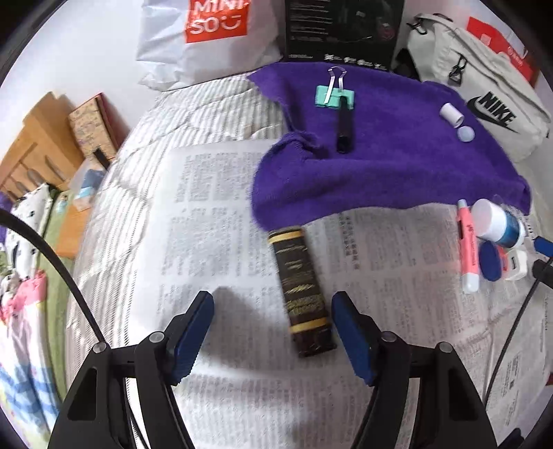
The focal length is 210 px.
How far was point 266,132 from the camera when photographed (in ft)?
0.63

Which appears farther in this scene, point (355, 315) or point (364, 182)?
point (364, 182)

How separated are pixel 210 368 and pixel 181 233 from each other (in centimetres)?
9.5

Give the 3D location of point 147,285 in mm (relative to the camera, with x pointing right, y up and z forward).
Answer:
(-89, -32, 129)

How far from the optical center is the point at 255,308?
0.401 ft

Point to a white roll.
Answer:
(451, 114)

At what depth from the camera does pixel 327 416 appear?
8.9 centimetres

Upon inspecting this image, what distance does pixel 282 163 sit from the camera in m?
0.12

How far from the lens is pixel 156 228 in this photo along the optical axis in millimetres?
148

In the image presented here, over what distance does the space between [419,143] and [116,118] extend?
720 millimetres

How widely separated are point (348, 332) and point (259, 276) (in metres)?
0.07

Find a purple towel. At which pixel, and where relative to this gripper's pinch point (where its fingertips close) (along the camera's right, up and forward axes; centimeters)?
(380, 162), offset (7.1, 8.6, -0.9)

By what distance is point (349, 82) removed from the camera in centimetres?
21.7

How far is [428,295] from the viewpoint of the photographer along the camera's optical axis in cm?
11.7

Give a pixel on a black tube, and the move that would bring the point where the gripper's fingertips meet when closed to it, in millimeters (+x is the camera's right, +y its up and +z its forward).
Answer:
[346,127], offset (62, 131, 25)

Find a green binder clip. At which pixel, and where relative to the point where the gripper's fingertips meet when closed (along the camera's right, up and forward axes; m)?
(333, 96), offset (0.068, 0.197, 0.063)

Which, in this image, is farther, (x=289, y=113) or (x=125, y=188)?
(x=125, y=188)

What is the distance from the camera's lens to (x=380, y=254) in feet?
0.44

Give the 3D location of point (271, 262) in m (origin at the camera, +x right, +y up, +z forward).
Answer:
(-0.002, -0.014, 0.135)

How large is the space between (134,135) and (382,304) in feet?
1.08

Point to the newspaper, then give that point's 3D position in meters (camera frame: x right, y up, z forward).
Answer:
[214, 213], at (-0.043, 0.019, 0.150)
